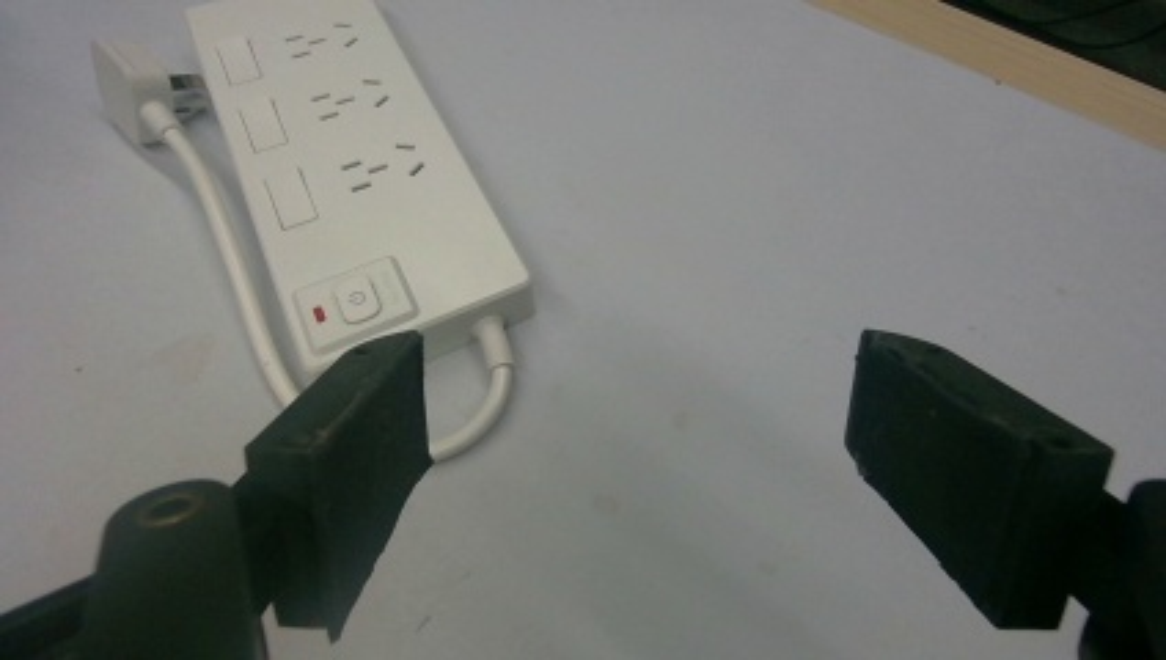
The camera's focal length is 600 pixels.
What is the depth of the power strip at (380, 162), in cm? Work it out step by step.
Physical size: about 8.4 cm
Edge pixels: (246, 200), (453, 143)
Apparent size = sqrt((453 - 246)^2 + (200 - 143)^2) = 215 px
Distance = focal length * physical size / apparent size = 600 * 8.4 / 215 = 23.4 cm
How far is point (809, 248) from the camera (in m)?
0.27
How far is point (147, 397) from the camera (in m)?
0.22
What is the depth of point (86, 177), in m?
0.26
